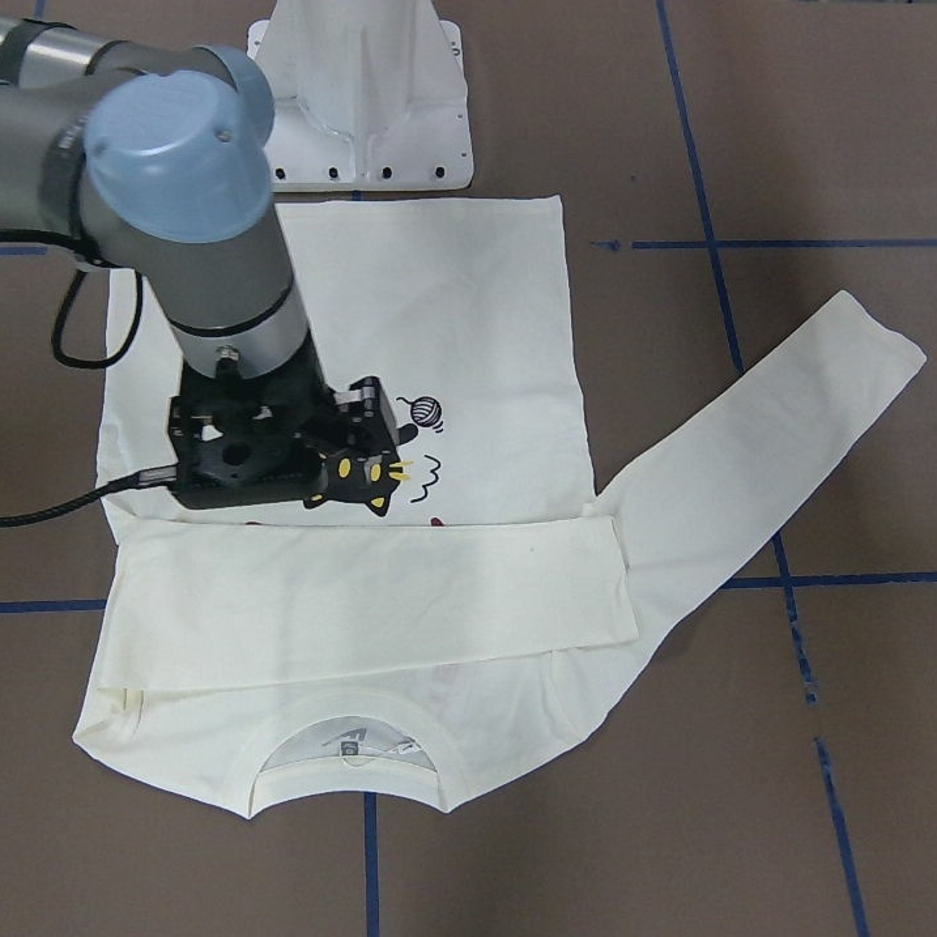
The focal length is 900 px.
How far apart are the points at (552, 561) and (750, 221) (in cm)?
50.1
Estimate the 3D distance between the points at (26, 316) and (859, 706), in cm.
89.8
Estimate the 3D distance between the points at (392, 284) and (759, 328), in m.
0.402
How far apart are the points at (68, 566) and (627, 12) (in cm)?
97.6
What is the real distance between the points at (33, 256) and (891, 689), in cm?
96.0
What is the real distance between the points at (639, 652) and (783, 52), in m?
0.826
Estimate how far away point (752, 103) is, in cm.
112.4
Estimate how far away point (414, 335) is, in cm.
95.4
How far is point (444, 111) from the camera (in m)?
1.070
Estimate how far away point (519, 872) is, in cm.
74.3
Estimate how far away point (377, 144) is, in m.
1.033
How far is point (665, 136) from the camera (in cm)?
109.0
